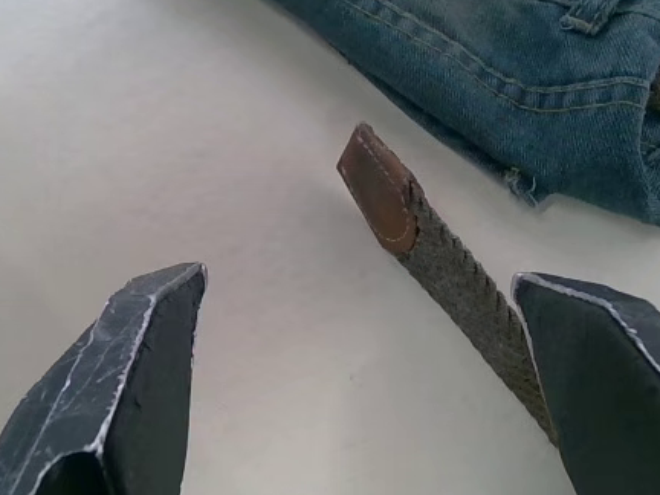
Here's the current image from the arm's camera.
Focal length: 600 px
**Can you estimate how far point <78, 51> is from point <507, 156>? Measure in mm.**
Between point <507, 156> and point <78, 51>, the distance is 175 mm.

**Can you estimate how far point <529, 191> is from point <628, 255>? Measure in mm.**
Between point <628, 255> and point <529, 191>, the distance is 37 mm.

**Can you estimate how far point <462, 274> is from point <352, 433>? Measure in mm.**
Between point <352, 433> and point <462, 274>, the distance is 57 mm.

